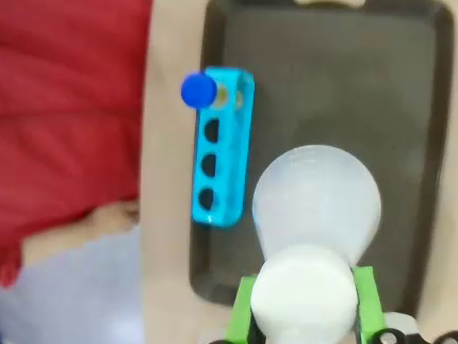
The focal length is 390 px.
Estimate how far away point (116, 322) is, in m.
1.748
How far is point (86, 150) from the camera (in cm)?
46.6
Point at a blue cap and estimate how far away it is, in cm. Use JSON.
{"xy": [198, 88], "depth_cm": 35.0}
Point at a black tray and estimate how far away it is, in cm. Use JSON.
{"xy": [354, 80], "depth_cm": 42.0}
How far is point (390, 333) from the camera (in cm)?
10.6
